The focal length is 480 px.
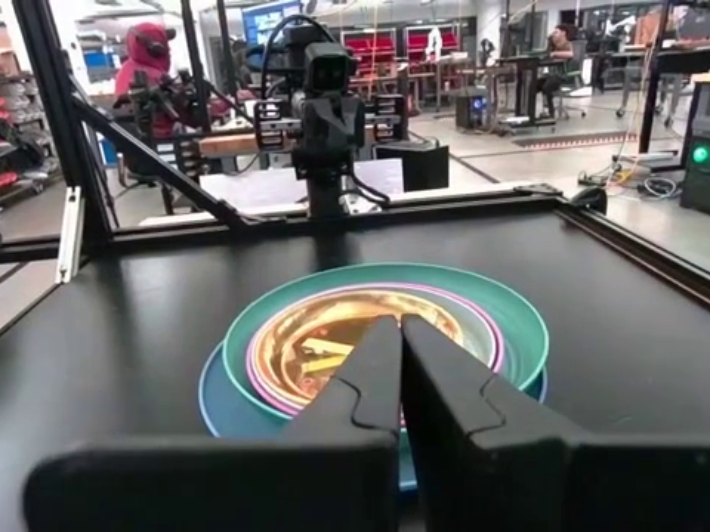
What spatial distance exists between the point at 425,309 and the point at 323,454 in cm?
38.9

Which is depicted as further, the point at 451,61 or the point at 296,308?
the point at 451,61

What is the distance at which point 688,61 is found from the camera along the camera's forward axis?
359.1 centimetres

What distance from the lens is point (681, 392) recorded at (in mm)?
362

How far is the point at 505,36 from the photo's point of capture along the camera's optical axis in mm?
4944

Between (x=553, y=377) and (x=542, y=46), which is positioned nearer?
(x=553, y=377)

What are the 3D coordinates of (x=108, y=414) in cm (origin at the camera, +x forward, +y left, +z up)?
(37.4, 19.5, -11.7)

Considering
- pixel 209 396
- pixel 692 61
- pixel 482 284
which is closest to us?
pixel 209 396

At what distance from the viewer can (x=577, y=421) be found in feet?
1.11

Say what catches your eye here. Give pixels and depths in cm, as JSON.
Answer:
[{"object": "blue plate", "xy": [222, 407], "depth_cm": 36.6}]

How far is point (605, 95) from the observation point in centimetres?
540.8

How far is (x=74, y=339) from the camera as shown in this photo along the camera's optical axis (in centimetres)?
48.9

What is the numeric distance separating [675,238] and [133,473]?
3.54 metres

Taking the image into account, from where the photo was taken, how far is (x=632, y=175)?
391.8 centimetres

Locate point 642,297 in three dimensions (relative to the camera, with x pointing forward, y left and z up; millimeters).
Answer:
(495, -295, -33)

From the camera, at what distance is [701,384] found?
1.206 feet

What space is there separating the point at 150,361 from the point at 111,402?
60mm

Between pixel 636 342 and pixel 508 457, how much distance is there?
44.1cm
